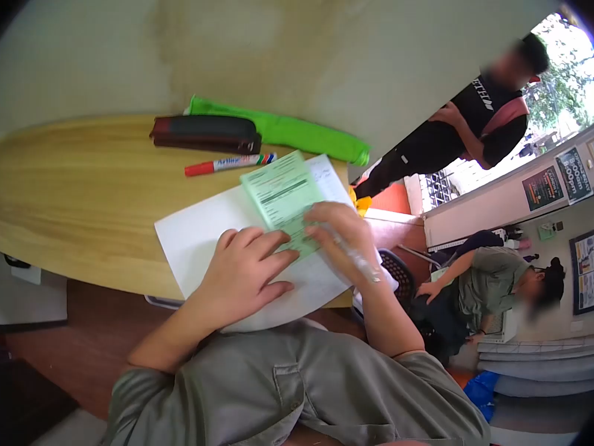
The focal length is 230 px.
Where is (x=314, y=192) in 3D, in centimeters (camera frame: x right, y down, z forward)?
(2.7, -4.7, 35.4)

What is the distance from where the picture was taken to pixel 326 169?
1.242 feet

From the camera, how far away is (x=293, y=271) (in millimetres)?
308

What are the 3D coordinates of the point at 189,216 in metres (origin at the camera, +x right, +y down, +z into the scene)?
(-0.148, -0.009, 0.291)

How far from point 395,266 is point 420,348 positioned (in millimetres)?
890

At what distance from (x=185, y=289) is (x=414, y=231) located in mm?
1816

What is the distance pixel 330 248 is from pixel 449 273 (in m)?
1.098

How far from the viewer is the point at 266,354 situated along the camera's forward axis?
224 mm

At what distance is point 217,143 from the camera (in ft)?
1.055

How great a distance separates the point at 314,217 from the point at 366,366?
0.635ft

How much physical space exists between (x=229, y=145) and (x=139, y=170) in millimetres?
146

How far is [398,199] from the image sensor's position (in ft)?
6.143

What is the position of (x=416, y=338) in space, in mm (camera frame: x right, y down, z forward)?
(193, 184, 297)

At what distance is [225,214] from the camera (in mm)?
304

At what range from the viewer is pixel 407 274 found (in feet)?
3.694

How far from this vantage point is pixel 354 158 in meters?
0.398

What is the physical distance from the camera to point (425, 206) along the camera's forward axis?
5.948 ft

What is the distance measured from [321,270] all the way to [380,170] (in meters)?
1.052
